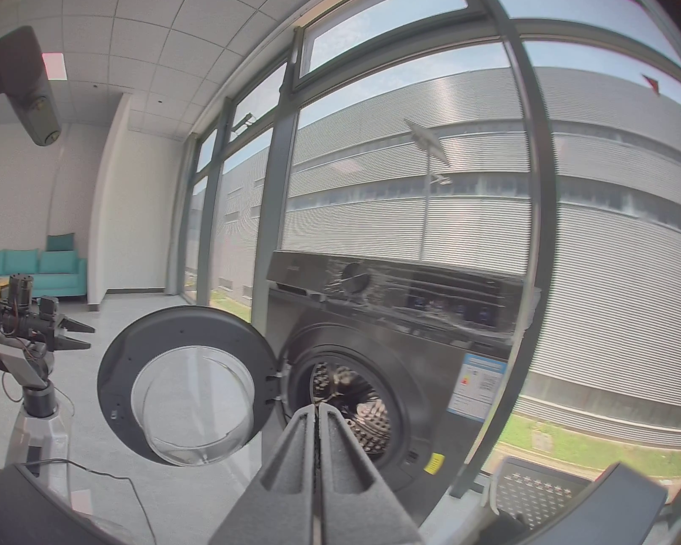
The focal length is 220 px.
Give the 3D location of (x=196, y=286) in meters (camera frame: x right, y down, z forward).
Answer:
(-1.794, 0.152, 2.399)

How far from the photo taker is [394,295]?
0.381 metres

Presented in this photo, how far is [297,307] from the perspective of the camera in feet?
1.726

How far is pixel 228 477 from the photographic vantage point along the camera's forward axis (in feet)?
1.773

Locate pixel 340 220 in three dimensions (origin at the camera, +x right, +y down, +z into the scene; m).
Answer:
(0.000, -0.286, 1.197)

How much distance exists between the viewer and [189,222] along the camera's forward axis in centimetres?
318.4

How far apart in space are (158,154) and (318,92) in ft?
11.653

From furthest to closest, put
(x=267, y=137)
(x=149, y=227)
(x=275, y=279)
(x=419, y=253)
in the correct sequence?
(x=149, y=227), (x=267, y=137), (x=419, y=253), (x=275, y=279)

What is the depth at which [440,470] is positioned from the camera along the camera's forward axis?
0.985ft

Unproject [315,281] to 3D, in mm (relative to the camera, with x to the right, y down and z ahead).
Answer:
(-57, 20, 491)

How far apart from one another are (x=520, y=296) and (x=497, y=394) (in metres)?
0.154

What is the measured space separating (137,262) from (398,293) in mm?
4362

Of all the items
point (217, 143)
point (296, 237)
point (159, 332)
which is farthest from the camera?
point (217, 143)

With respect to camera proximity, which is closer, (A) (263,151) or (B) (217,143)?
(A) (263,151)

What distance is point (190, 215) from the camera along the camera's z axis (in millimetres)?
3193

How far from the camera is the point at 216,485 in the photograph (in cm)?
48.9

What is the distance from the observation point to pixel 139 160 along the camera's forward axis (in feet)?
8.716

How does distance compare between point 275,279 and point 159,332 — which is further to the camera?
point 275,279

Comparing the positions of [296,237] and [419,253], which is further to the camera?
[296,237]

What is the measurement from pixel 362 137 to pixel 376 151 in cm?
14.7

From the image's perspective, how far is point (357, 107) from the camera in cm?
116.6

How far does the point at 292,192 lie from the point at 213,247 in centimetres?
145.3

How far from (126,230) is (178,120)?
2025 mm
